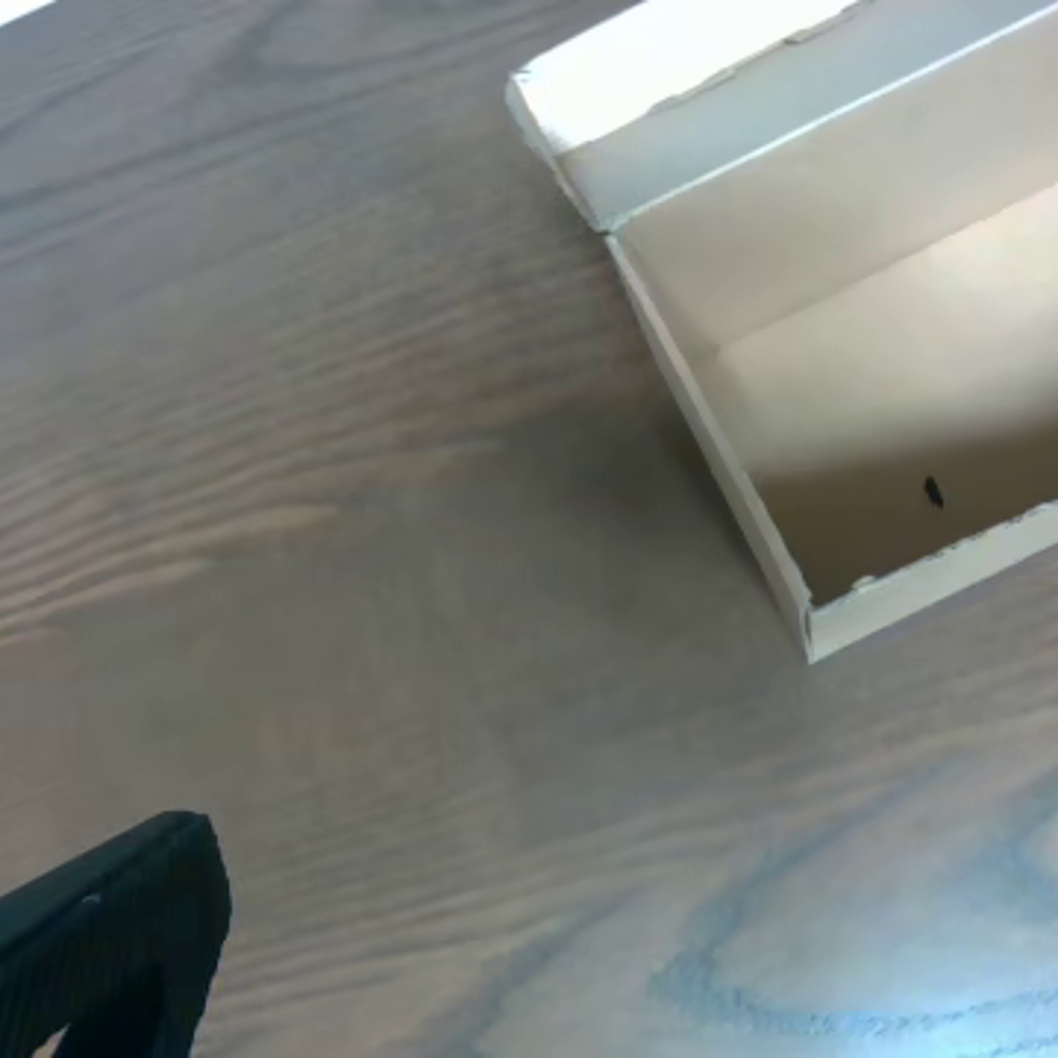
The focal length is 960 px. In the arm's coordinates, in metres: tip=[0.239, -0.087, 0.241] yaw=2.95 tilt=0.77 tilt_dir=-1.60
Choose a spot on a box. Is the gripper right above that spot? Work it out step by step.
Box: at (1015, 263)
Going straight down, the gripper lands at: (762, 841)
Gap right in the picture ≈ 0.106 m
Gap up in the picture ≈ 0.218 m
Picture right, in the arm's axes = (cos(yaw), sin(yaw)) = (cos(2.95), sin(2.95)) = (-0.982, 0.190)
Picture up, in the arm's axes = (-sin(yaw), cos(yaw)) = (-0.190, -0.982)
Move = gap right × picture right + gap up × picture up = 0.106 × (-0.982, 0.190) + 0.218 × (-0.190, -0.982) = (-0.146, -0.194) m
New position = tip + move = (0.239, -0.087) + (-0.146, -0.194) = (0.093, -0.281) m
Distance to move = √((-0.146)² + (-0.194)²) = 0.243 m
Lined up (within 0.02 m)? 0.243 ≥ 0.02, so no
